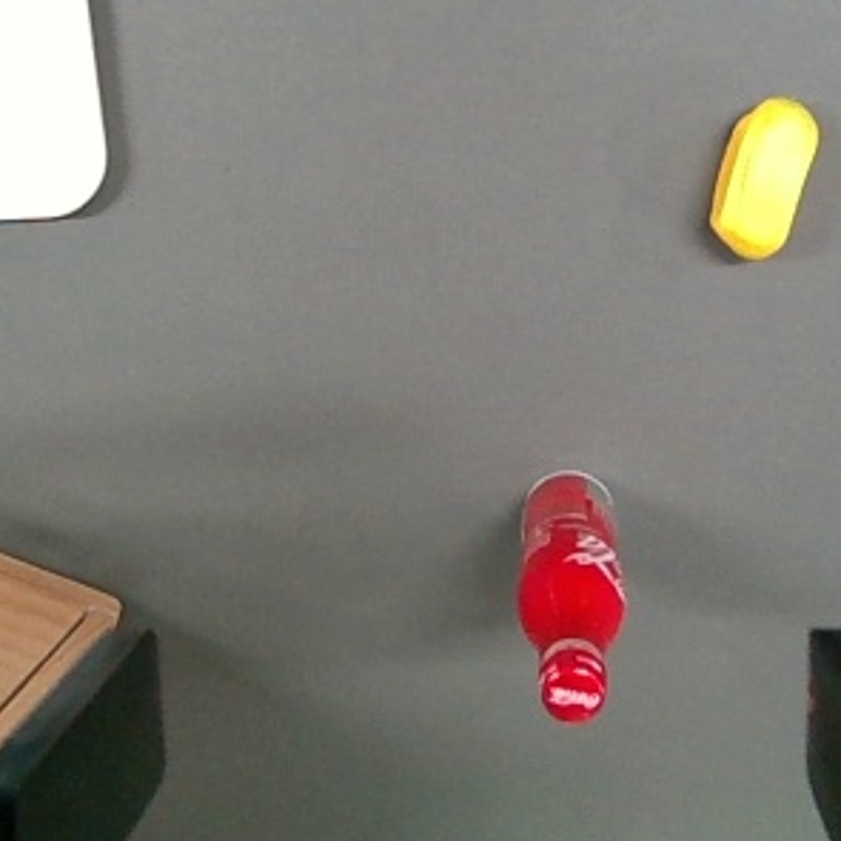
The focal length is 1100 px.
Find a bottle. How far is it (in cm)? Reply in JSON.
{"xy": [568, 594], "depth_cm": 48.8}
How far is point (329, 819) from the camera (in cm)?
66.7
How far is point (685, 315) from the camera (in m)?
0.612
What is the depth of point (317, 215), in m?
0.598
